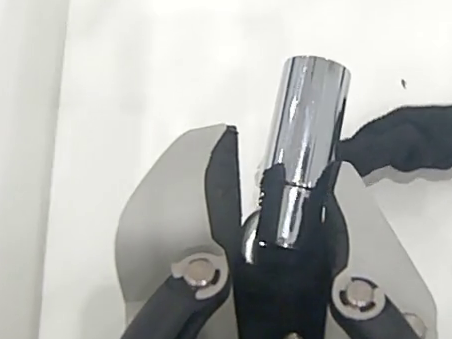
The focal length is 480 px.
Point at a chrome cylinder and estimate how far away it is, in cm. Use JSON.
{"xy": [313, 117], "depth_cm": 12.3}
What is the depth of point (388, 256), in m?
0.101
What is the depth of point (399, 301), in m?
0.092
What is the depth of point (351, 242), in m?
0.102
